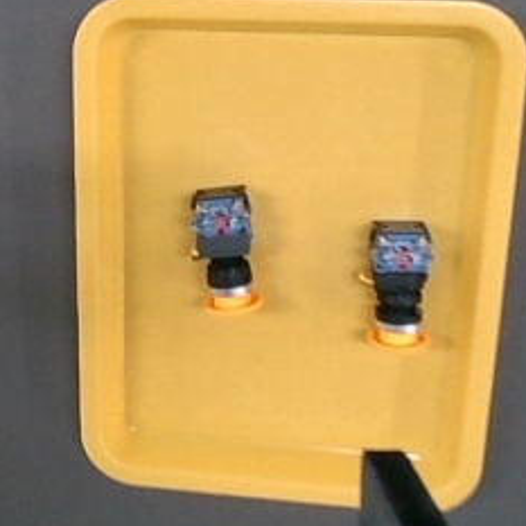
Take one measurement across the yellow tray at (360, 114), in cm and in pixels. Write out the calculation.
Real span ≈ 26.6 cm
Opposite edges: (77, 246), (506, 255)
Span in pixels = √((506 - 77)² + (255 - 246)²) = 429 px
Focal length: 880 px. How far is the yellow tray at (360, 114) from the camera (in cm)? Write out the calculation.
Depth = focal length · real span / span in pixels = 880 · 26.6 / 429 = 54.6 cm
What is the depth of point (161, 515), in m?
0.642
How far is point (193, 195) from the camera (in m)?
0.576
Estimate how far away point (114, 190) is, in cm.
57.2
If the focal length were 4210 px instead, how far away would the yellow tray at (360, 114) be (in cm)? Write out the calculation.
Depth = focal length · real span / span in pixels = 4210 · 26.6 / 429 = 261.0 cm
